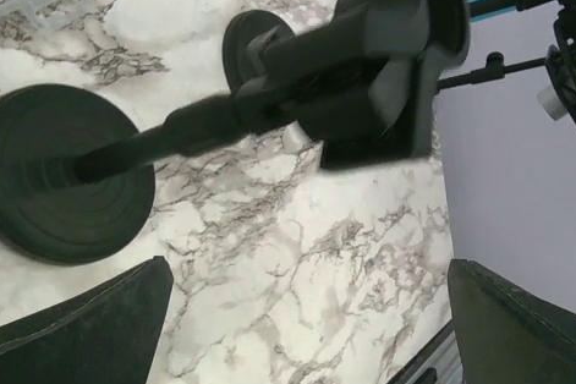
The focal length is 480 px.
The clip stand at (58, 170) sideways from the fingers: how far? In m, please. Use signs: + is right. -0.152
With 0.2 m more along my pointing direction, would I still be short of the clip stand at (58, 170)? no
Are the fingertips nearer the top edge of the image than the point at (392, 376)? yes
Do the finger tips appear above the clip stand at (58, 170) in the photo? no
